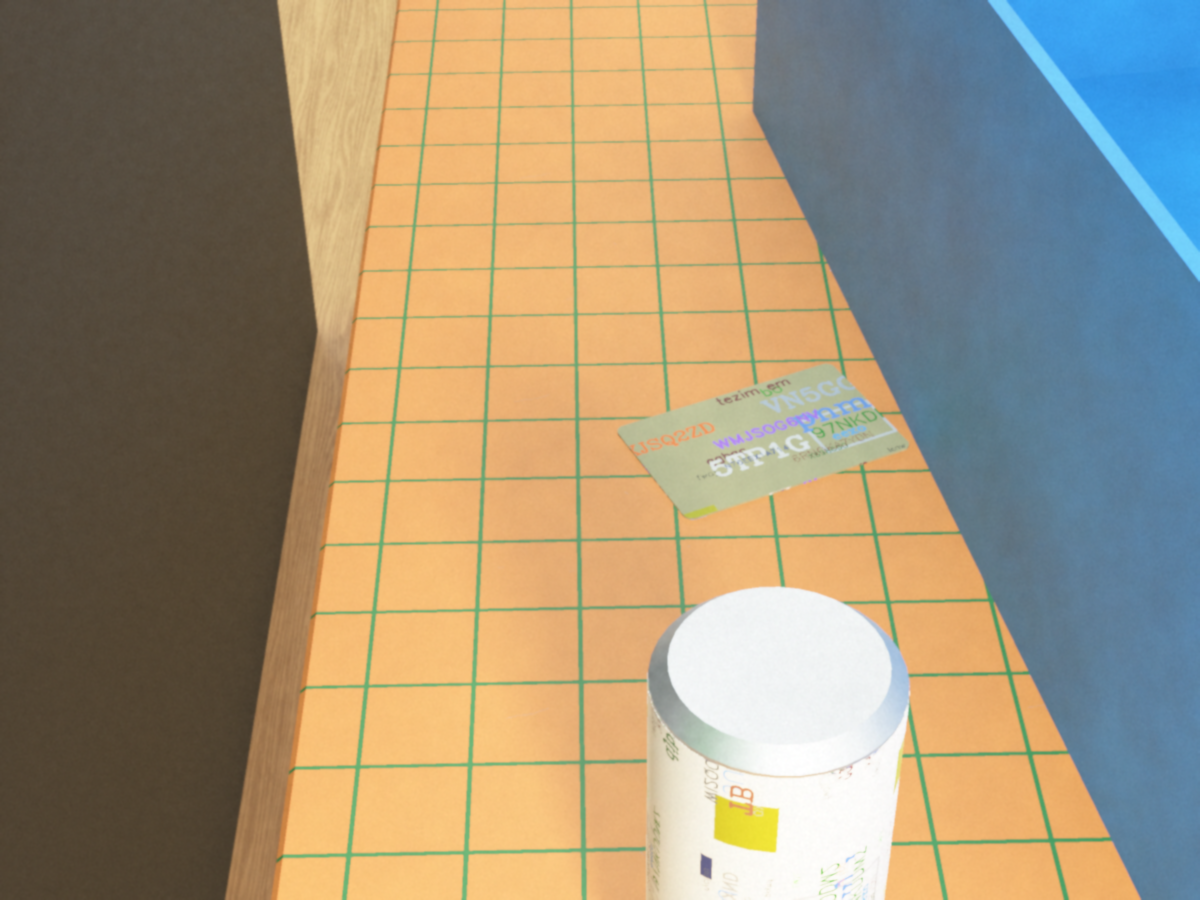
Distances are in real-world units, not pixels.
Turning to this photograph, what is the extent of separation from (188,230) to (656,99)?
447 mm

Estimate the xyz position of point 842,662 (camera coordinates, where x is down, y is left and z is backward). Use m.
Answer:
(0.043, -0.049, -0.396)

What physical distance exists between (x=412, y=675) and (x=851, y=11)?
0.279 metres

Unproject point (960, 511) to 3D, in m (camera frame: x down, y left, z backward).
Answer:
(0.020, -0.115, -0.626)

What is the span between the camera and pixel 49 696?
2.869 feet

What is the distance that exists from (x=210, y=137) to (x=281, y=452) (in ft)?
1.127

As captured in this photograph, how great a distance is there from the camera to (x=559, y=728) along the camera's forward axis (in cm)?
56.4

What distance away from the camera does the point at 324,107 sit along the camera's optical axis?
83.14 inches

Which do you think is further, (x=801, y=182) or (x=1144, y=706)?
(x=801, y=182)

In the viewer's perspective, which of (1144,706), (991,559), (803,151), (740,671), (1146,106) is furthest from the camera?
(1146,106)

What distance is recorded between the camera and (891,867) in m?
0.524

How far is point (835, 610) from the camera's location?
16.04 inches

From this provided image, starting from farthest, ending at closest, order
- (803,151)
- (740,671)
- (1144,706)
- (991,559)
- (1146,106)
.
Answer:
(1146,106)
(803,151)
(991,559)
(1144,706)
(740,671)

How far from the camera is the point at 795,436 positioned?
26.28 inches

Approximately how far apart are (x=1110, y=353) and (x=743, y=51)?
43.1 centimetres

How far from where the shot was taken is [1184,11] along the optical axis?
84.8 cm

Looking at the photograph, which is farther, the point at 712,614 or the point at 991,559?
the point at 991,559

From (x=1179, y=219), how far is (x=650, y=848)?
44.5 cm

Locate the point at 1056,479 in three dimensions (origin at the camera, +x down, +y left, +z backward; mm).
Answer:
(8, -125, -539)

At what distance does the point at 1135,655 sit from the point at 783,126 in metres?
0.354

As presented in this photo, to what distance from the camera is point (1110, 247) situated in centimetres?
48.4

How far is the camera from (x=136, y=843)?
3.399 ft
